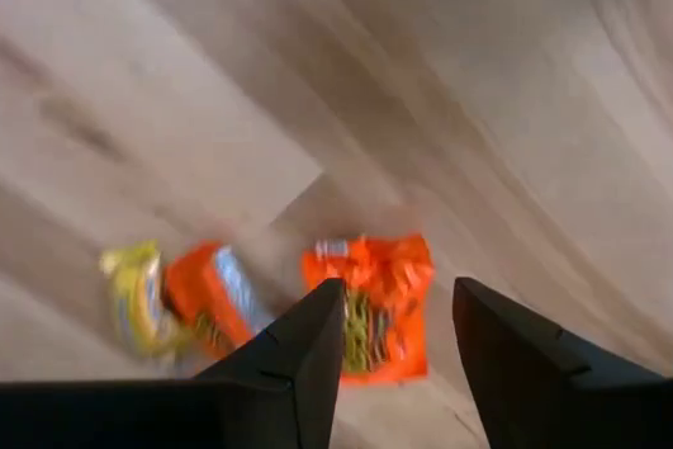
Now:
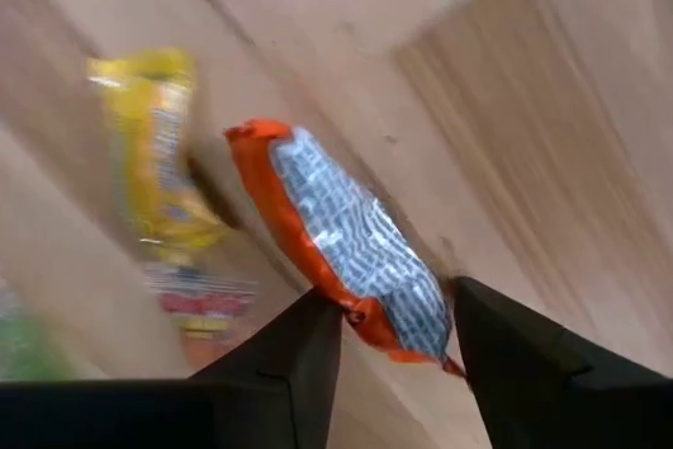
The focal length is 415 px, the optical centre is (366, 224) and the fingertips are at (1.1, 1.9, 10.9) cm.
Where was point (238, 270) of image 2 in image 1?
[204, 352]
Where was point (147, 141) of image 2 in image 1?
[140, 297]
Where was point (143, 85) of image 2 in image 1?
[135, 268]
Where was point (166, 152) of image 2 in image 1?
[151, 300]
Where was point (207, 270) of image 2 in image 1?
[183, 357]
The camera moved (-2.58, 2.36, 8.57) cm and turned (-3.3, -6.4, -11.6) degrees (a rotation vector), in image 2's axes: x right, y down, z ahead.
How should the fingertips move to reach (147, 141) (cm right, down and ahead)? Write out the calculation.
Same point in image 1: (140, 297)
Lens distortion: small
With the camera's turn undone = (140, 297) rotated by (3.3, 6.4, 11.6) degrees = (191, 230)
Parallax in y = 230 − 141 = 89 px
Pixels from centre = 230 − 224 = 6 px
Depth = (focal length × move down − pixels from centre × move ahead) / parallax = (415 × 2.36 − 6 × 8.57) / 89 = (979.4 − 51.42) / 89 = 927.98 / 89 = 10.4 cm
Right of the camera = (x − centre x) × depth / focal length = (147 − 366) × 10.4 / 415 = -5.5 cm
Down from the camera = (y − centre y) × depth / focal length = (141 − 224) × 10.4 / 415 = -2.1 cm
From the fingertips = (right, down, depth) − fingertips = (-5.5, -2.1, 10.4) − (1.1, 1.9, 10.9) = (-6.6, -4.0, -0.5) cm
If I closed now, would that point be between the fingertips? no
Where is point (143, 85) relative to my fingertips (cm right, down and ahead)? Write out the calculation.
Same point in image 1: (135, 268)
Lens distortion: small
With the camera's turn undone = (135, 268) rotated by (3.3, 6.4, 11.6) degrees = (191, 202)
Parallax in y = 202 − 85 = 117 px
Pixels from centre = 202 − 224 = -22 px
Depth = (focal length × move down − pixels from centre × move ahead) / parallax = (415 × 2.36 − (-22) × 8.57) / 117 = (979.4 − (-188.54)) / 117 = 1167.94 / 117 = 10.0 cm
Right of the camera = (x − centre x) × depth / focal length = (143 − 366) × 10.0 / 415 = -5.4 cm
Down from the camera = (y − centre y) × depth / focal length = (85 − 224) × 10.0 / 415 = -3.3 cm
From the fingertips = (right, down, depth) − fingertips = (-5.4, -3.3, 10.0) − (1.1, 1.9, 10.9) = (-6.5, -5.2, -0.9) cm
If I closed now, would that point be between the fingertips? no
